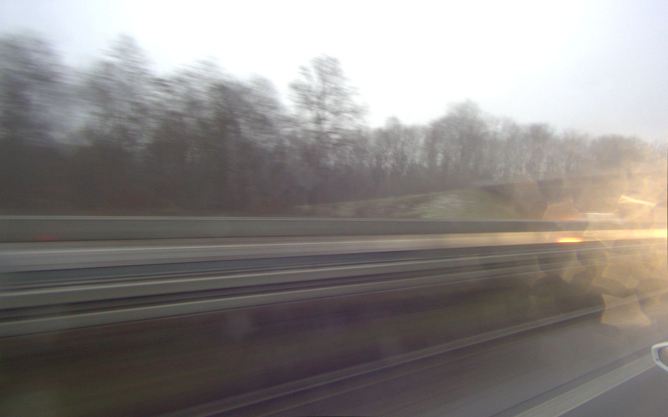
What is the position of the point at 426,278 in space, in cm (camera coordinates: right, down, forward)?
(118, 86, 452)

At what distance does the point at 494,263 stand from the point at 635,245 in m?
5.33

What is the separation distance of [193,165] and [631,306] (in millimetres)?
29718

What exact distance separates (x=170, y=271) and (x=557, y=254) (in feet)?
21.1

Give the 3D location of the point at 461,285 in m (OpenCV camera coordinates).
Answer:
(2.02, 1.16, 5.54)

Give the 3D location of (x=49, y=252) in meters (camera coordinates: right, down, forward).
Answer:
(-2.32, 0.32, 2.77)

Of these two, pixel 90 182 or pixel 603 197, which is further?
pixel 603 197

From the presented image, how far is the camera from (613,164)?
1425 inches

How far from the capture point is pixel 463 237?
5553 millimetres

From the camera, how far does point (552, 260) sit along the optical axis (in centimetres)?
624

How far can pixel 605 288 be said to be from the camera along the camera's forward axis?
223 inches

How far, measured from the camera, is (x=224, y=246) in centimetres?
363

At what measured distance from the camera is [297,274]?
363 cm

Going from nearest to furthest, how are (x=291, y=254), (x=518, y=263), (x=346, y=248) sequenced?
(x=291, y=254)
(x=346, y=248)
(x=518, y=263)

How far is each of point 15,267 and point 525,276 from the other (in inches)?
324

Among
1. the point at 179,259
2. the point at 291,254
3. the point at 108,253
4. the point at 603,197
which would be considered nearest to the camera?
the point at 108,253

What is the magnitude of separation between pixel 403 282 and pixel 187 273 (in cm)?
252

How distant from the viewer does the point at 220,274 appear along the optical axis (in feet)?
10.9

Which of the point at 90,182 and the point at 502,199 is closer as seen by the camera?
the point at 90,182

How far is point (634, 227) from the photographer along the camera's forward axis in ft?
29.2

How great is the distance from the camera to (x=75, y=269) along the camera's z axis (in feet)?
10.6

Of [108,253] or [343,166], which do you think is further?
[343,166]

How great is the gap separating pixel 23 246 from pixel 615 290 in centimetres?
808
